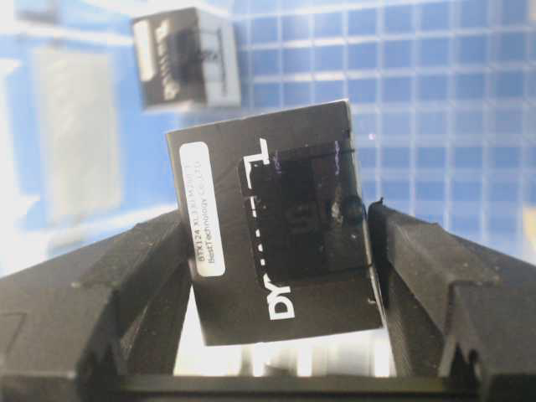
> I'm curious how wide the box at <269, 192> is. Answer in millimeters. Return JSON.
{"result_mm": 42}
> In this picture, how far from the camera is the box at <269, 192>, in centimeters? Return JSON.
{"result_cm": 12.9}
